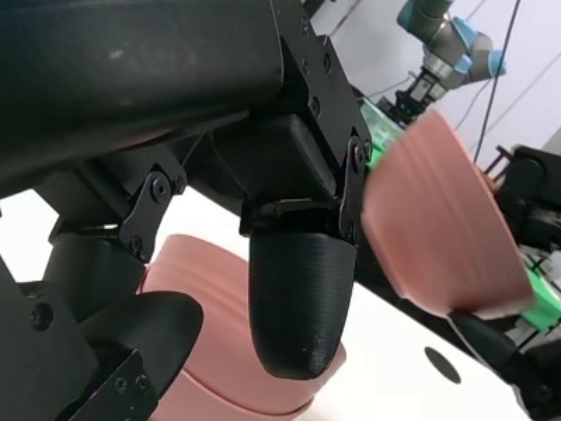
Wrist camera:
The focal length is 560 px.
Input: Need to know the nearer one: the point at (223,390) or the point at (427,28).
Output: That's the point at (223,390).
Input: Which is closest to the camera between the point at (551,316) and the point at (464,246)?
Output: Closer: the point at (464,246)
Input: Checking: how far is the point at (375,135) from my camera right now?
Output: 110.5 cm or so.
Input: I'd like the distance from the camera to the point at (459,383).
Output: 63.4 cm.
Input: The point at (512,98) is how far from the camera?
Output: 209.8 cm, roughly.
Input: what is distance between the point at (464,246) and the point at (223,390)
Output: 13.0 cm
